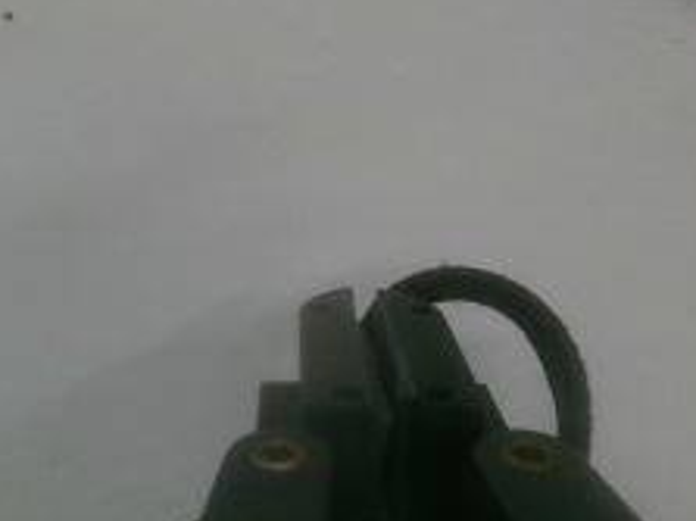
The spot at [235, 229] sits one hundred fifty millimetres from the camera.
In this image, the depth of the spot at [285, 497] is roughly sixty-two millimetres.
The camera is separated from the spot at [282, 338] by one hundred thirty-six millimetres.
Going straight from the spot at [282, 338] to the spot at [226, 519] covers seventy-eight millimetres.
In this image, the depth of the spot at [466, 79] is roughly one hundred ninety-nine millimetres.
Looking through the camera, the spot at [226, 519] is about fifty-nine millimetres away.
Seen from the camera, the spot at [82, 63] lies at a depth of one hundred seventy-one millimetres.
